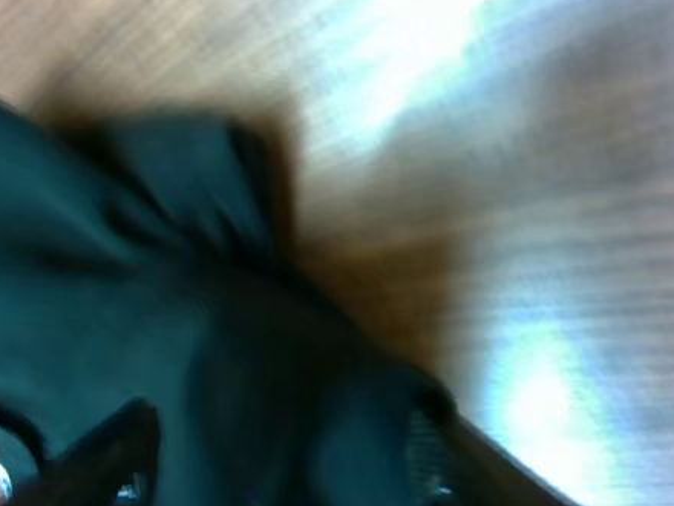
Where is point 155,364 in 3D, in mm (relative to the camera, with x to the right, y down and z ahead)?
(-53, 33, 142)

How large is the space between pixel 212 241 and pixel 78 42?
94mm

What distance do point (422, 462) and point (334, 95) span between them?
0.355 feet

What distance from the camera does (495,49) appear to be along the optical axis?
0.450 ft

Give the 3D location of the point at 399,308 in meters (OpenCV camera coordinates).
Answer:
(0.021, 0.019, 0.177)

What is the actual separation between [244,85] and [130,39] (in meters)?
0.047

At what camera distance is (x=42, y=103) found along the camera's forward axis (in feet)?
0.624

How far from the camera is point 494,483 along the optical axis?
2.54 inches

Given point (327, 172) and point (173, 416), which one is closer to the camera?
point (173, 416)

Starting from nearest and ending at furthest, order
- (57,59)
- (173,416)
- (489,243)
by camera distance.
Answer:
(173,416) < (489,243) < (57,59)

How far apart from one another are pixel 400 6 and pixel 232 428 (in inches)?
4.99

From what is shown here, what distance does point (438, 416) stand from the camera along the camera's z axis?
86 mm

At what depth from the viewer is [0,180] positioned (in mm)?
147

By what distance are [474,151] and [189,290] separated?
94 millimetres

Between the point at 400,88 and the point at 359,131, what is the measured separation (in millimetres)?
18

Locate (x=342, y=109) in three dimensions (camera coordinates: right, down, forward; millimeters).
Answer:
(1, -45, 155)

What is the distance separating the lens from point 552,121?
14.0cm

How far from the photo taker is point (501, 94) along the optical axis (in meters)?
0.141

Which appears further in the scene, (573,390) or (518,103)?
(573,390)

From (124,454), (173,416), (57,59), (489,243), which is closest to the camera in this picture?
(124,454)

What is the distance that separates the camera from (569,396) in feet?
0.558

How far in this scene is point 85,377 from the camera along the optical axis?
149mm

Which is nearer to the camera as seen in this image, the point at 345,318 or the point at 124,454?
the point at 124,454
